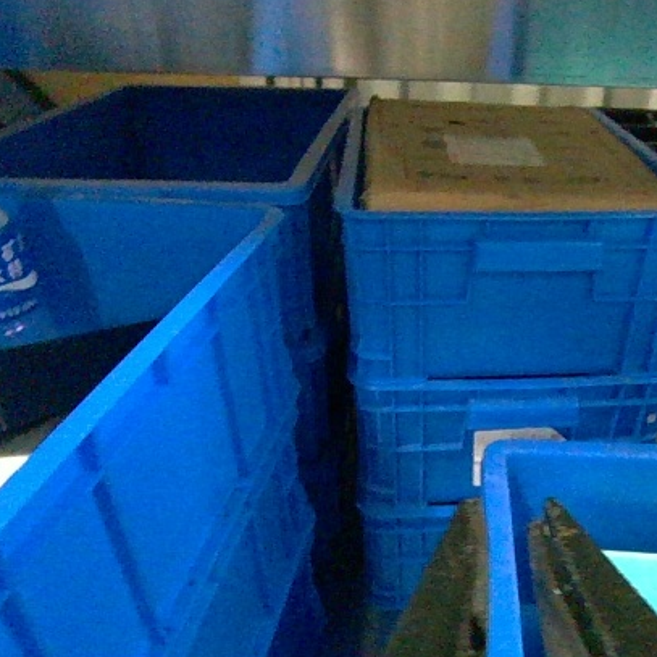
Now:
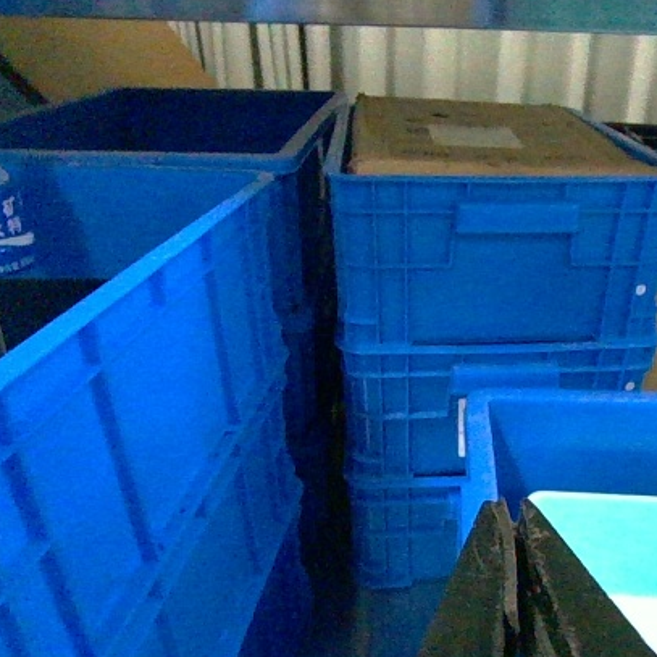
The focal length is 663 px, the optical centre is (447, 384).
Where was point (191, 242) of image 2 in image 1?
[196, 313]
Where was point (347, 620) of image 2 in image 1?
[360, 644]
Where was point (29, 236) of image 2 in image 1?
[31, 278]
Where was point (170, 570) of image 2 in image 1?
[179, 649]
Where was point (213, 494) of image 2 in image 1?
[223, 556]
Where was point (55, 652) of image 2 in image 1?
out of view
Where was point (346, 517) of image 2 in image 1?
[359, 534]
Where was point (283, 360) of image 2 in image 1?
[294, 396]
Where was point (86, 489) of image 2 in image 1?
[89, 602]
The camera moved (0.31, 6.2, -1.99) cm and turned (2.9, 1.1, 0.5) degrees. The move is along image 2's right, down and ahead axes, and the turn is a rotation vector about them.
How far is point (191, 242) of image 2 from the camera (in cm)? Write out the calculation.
Same point in image 1: (196, 313)
Lens distortion: small
Corrected for the turn = (196, 313) rotated by (-2.9, -1.1, -0.5) degrees = (182, 349)
Shift in y = 349 - 242 = 107 px
Pixels from centre = 349 - 384 = -35 px
Depth = (focal length × move down - pixels from centre × move ahead) / shift = (663 × 6.2 - (-35) × (-1.99)) / 107 = (4110.6 - 69.65) / 107 = 4040.95 / 107 = 37.8 cm
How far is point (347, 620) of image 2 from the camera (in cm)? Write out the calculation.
Same point in image 1: (360, 644)
Lens distortion: small
Corrected for the turn = (360, 644) rotated by (-2.9, -1.1, -0.5) degrees = (347, 685)
Shift in y = 685 - 620 = 65 px
Pixels from centre = 685 - 384 = 301 px
Depth = (focal length × move down - pixels from centre × move ahead) / shift = (663 × 6.2 - 301 × (-1.99)) / 65 = (4110.6 - (-598.99)) / 65 = 4709.59 / 65 = 72.5 cm
